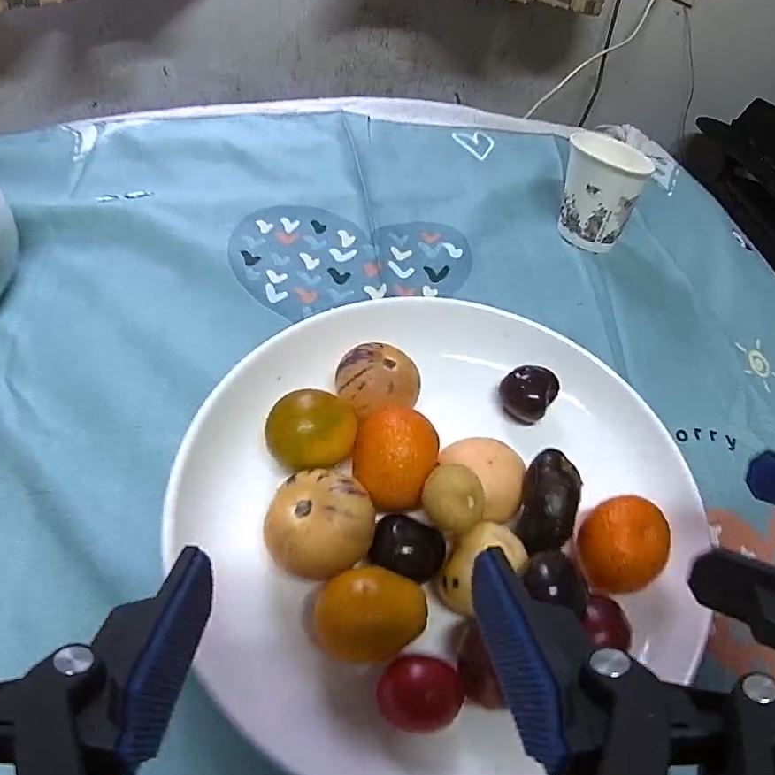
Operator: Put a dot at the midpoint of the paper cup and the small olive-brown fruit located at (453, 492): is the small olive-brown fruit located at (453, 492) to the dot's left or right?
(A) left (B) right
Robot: (A)
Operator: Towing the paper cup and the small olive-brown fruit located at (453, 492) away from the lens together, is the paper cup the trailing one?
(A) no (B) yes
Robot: (A)
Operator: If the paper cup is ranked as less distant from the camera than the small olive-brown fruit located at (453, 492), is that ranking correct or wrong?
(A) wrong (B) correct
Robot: (A)
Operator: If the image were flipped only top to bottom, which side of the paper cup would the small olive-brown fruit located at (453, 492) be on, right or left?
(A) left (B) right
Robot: (A)
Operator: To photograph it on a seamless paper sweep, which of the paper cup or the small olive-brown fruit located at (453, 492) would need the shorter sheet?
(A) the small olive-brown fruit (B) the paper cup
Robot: (A)
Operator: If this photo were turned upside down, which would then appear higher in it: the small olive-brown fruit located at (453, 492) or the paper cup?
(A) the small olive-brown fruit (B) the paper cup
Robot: (A)
